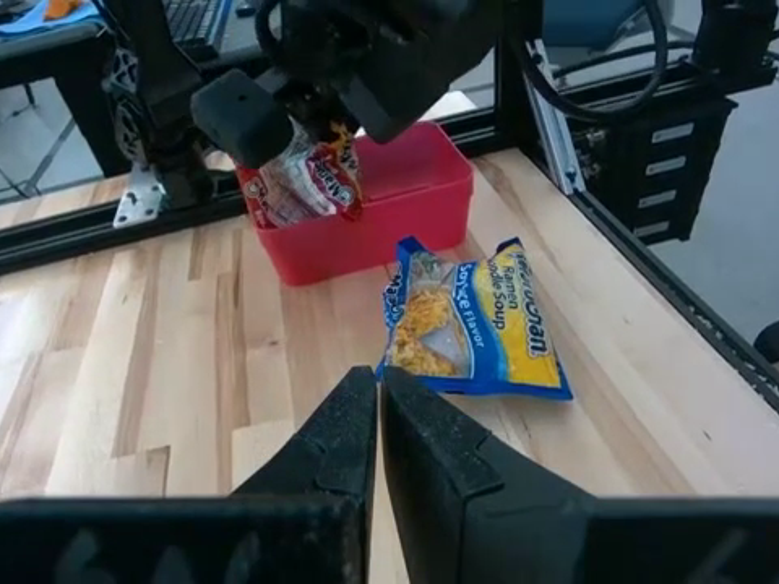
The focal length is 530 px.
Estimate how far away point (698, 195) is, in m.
0.61
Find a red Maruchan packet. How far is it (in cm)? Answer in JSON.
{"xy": [304, 187], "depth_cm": 41.5}
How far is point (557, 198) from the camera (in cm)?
48.0
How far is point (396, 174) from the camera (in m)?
0.53
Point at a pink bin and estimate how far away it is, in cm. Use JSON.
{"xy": [416, 171], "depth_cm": 52.7}
